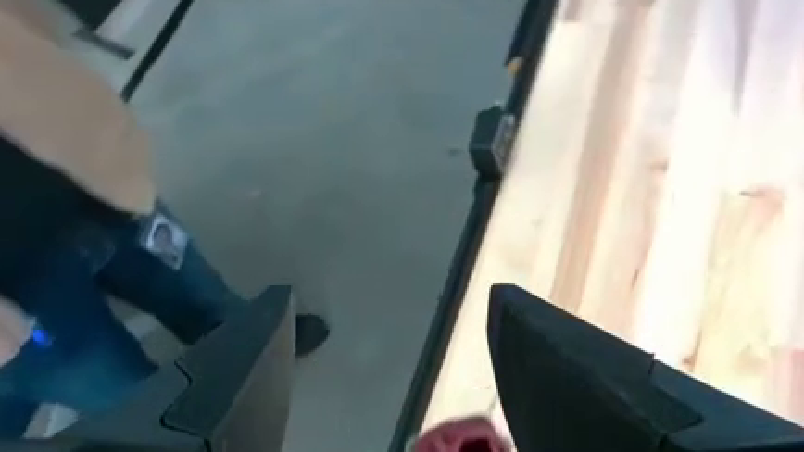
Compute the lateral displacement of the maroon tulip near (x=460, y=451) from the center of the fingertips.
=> For the maroon tulip near (x=460, y=451): 0.025 metres to the right.
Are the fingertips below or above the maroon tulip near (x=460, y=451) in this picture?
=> The fingertips appear above the maroon tulip near (x=460, y=451) in the picture.
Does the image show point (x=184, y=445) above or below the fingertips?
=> Point (x=184, y=445) appears below the fingertips in the image.
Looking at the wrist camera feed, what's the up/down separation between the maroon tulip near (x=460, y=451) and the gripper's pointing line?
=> 0.083 metres down in the tool frame.
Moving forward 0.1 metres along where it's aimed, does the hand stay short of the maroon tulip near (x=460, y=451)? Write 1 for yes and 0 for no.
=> 0
